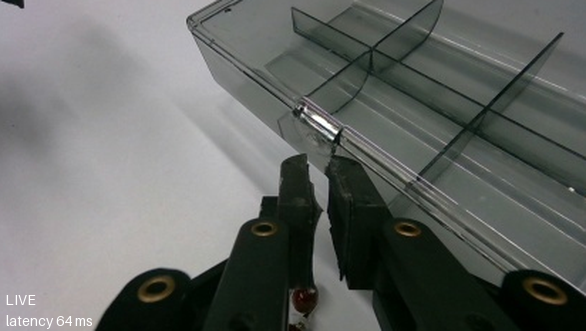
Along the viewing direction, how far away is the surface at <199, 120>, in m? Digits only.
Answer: 0.179
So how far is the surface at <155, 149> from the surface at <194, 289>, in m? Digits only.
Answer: 0.130
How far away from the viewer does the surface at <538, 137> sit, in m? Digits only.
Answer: 0.115
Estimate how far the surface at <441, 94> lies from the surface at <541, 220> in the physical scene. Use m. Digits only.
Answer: 0.064
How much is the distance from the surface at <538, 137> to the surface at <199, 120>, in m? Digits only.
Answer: 0.160
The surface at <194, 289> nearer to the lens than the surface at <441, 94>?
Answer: Yes.
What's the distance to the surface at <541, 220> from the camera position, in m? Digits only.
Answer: 0.120
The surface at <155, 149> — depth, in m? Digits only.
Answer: 0.172
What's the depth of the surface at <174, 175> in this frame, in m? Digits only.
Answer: 0.161
